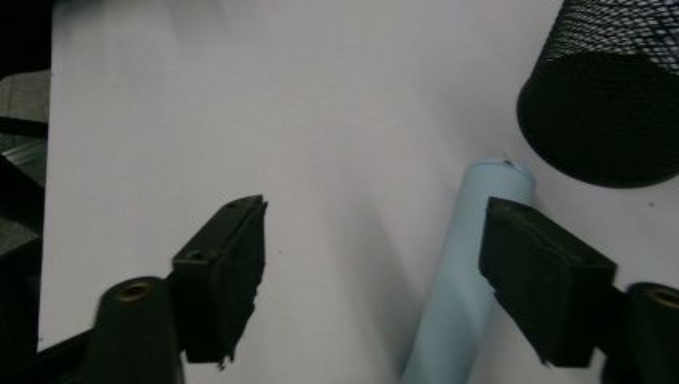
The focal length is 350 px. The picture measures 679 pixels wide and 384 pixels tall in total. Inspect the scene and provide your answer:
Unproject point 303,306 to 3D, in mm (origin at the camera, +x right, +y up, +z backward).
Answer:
(-17, -54, -163)

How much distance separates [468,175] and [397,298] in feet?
0.207

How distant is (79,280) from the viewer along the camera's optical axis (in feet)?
0.617

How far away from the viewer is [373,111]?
20.4 centimetres

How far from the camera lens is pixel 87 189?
0.703 ft

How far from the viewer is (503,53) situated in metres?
0.206

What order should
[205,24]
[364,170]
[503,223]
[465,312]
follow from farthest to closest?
[205,24] → [364,170] → [465,312] → [503,223]

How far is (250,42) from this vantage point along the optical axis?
0.814ft

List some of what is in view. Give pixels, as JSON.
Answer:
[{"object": "handle", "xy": [473, 264]}]

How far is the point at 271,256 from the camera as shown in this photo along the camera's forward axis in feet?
0.578

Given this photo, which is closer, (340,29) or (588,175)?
(588,175)

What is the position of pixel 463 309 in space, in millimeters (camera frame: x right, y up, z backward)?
(45, -42, -124)

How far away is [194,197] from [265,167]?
0.144 feet

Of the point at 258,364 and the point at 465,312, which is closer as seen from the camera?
the point at 465,312

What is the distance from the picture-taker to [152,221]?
197mm

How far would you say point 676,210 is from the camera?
154 mm

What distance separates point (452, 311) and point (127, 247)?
0.173 meters

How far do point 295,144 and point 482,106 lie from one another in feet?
0.353
